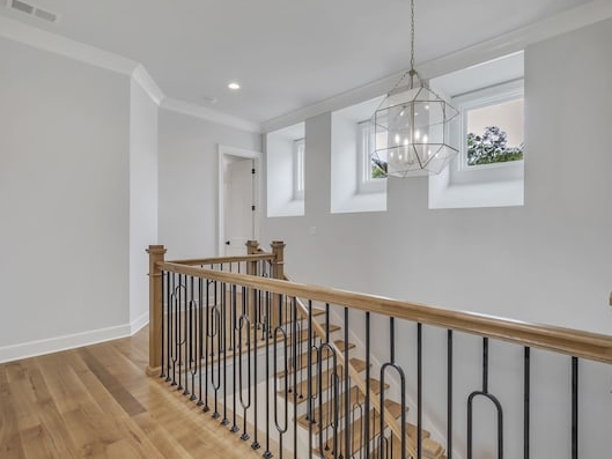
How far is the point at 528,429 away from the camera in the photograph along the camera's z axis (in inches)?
36.8

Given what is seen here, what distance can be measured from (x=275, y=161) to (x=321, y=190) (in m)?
1.23

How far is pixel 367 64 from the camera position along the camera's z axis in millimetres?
3499

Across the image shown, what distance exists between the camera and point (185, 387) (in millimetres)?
2384

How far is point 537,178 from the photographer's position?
2.88m

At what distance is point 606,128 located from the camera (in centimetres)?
256

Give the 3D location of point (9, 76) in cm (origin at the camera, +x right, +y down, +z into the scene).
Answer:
(-241, -124, 280)

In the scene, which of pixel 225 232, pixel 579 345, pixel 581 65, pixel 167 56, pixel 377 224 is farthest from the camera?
pixel 225 232

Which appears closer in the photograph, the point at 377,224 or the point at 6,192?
the point at 6,192

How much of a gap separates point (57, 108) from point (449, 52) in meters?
3.57

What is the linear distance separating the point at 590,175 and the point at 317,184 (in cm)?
282

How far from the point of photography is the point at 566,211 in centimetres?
274

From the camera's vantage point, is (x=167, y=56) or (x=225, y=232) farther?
(x=225, y=232)

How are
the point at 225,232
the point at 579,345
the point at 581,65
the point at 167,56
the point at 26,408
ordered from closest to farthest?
the point at 579,345 → the point at 26,408 → the point at 581,65 → the point at 167,56 → the point at 225,232

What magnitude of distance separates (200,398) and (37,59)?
3.08 metres

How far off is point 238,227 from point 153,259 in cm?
307

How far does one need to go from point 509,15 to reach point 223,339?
3.16 meters

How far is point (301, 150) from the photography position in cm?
576

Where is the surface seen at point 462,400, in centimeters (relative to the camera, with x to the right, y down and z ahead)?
(147, 162, 334)

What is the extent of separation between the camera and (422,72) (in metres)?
3.56

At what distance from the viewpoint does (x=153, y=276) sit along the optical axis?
8.48ft

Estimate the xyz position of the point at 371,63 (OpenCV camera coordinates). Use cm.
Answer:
(64, -164, 347)
